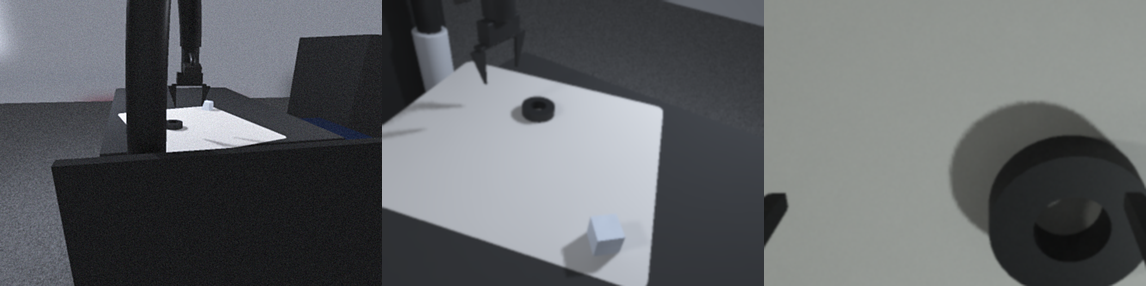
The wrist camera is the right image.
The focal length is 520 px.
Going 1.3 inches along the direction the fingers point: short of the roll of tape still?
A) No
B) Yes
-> B
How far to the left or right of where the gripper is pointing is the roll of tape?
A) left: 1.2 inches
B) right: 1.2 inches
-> B
